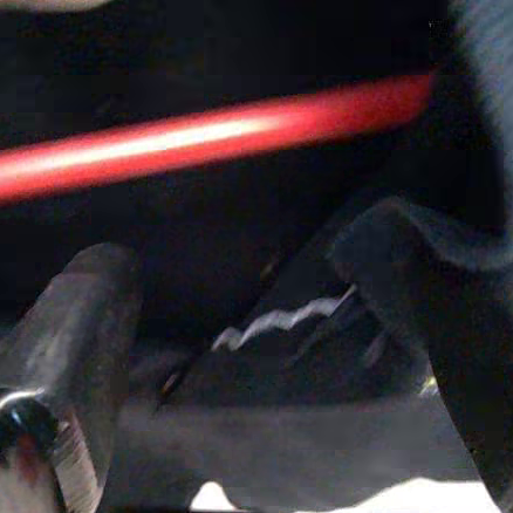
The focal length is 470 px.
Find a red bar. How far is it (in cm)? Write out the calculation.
Position in the image: (95, 158)
Opposite edges: (125, 128), (134, 177)
Size in pixels = √((134 − 125)² + (177 − 128)²) = 50 px
True size ≈ 1.1 cm
Depth = focal length × true size / size in pixels = 470 × 1.1 / 50 = 10.3 cm
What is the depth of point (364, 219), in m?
0.101
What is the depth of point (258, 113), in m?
0.105
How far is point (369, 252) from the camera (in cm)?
10.1
